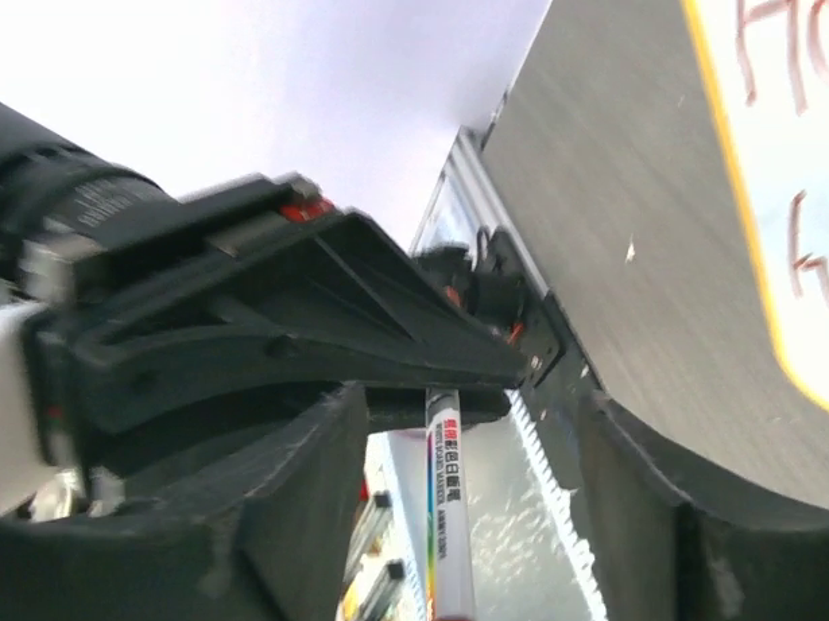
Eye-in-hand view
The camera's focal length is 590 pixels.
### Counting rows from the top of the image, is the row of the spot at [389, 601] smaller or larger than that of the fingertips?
Larger.

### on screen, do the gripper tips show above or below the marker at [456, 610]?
Above.

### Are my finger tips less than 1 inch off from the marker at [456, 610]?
No.

